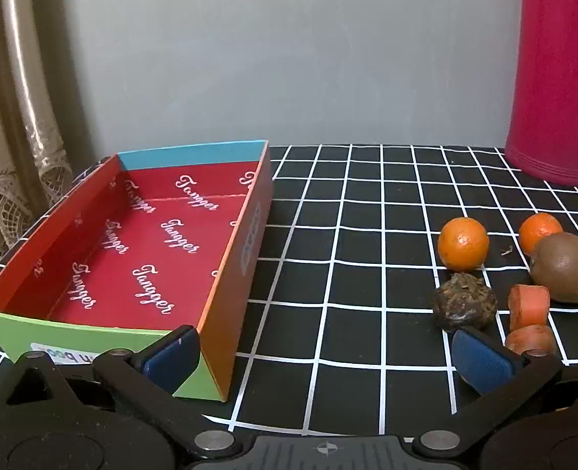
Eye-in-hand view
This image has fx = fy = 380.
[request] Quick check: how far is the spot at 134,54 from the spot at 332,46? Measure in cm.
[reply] 29.7 cm
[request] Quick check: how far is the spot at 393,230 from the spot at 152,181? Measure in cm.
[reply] 25.1 cm
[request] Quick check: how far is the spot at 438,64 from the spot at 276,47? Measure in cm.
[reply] 21.4 cm
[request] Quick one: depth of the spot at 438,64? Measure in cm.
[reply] 43.5 cm
